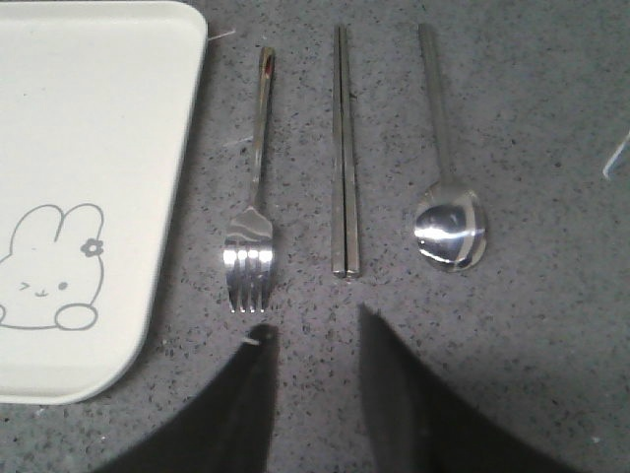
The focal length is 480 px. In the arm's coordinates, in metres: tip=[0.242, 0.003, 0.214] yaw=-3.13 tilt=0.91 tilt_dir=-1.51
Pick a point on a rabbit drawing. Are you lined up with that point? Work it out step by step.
Rabbit drawing: pixel (51, 270)
Spot straight below the gripper: (341, 431)
Offset right in the image ≈ -0.144 m
Offset up in the image ≈ 0.079 m
Image right, in the arm's axes = (cos(yaw), sin(yaw)) = (cos(-3.13), sin(-3.13)) = (-1.000, -0.012)
Image up, in the arm's axes = (-sin(yaw), cos(yaw)) = (0.012, -1.000)
Move = offset right * image right + offset up * image up = -0.144 * (-1.000, -0.012) + 0.079 * (0.012, -1.000) = (0.145, -0.077) m
Goal = tip + move = (0.242, 0.003) + (0.145, -0.077) = (0.387, -0.074) m
Length of the move = sqrt(0.145^2 + (-0.077)^2) = 0.164 m
Lined up (within 0.02 m)? 0.164 >= 0.02, so no
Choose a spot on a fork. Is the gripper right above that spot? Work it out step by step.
Fork: pixel (248, 251)
Spot straight below the gripper: (341, 431)
Offset right in the image ≈ -0.043 m
Offset up in the image ≈ 0.084 m
Image right, in the arm's axes = (cos(yaw), sin(yaw)) = (cos(-3.13), sin(-3.13)) = (-1.000, -0.012)
Image up, in the arm's axes = (-sin(yaw), cos(yaw)) = (0.012, -1.000)
Move = offset right * image right + offset up * image up = -0.043 * (-1.000, -0.012) + 0.084 * (0.012, -1.000) = (0.044, -0.083) m
Goal = tip + move = (0.242, 0.003) + (0.044, -0.083) = (0.286, -0.080) m
Length of the move = sqrt(0.044^2 + (-0.083)^2) = 0.094 m
Lined up (within 0.02 m)? 0.094 >= 0.02, so no
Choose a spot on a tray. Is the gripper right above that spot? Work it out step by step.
Tray: pixel (99, 76)
Spot straight below the gripper: (341, 431)
Offset right in the image ≈ -0.148 m
Offset up in the image ≈ 0.217 m
Image right, in the arm's axes = (cos(yaw), sin(yaw)) = (cos(-3.13), sin(-3.13)) = (-1.000, -0.012)
Image up, in the arm's axes = (-sin(yaw), cos(yaw)) = (0.012, -1.000)
Move = offset right * image right + offset up * image up = -0.148 * (-1.000, -0.012) + 0.217 * (0.012, -1.000) = (0.151, -0.215) m
Goal = tip + move = (0.242, 0.003) + (0.151, -0.215) = (0.393, -0.212) m
Length of the move = sqrt(0.151^2 + (-0.215)^2) = 0.263 m
Lined up (within 0.02 m)? 0.263 >= 0.02, so no
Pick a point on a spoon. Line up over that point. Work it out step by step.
Spoon: pixel (449, 229)
Spot straight below the gripper: (341, 431)
Offset right in the image ≈ 0.060 m
Offset up in the image ≈ 0.095 m
Image right, in the arm's axes = (cos(yaw), sin(yaw)) = (cos(-3.13), sin(-3.13)) = (-1.000, -0.012)
Image up, in the arm's axes = (-sin(yaw), cos(yaw)) = (0.012, -1.000)
Move = offset right * image right + offset up * image up = 0.060 * (-1.000, -0.012) + 0.095 * (0.012, -1.000) = (-0.059, -0.096) m
Goal = tip + move = (0.242, 0.003) + (-0.059, -0.096) = (0.183, -0.093) m
Length of the move = sqrt((-0.059)^2 + (-0.096)^2) = 0.113 m
Lined up before moving (within 0.02 m)? 0.113 >= 0.02, so no
